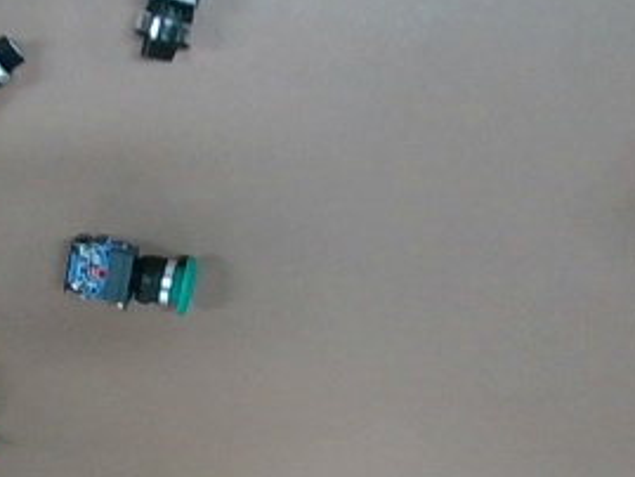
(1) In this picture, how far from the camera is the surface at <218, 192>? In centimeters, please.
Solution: 57.6 cm
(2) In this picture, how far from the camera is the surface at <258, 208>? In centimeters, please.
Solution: 58.1 cm
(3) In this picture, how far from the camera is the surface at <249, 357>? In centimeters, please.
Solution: 60.5 cm
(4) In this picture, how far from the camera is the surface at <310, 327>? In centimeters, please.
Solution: 60.3 cm
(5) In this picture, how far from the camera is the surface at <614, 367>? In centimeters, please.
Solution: 62.8 cm
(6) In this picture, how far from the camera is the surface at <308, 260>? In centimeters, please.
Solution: 59.2 cm
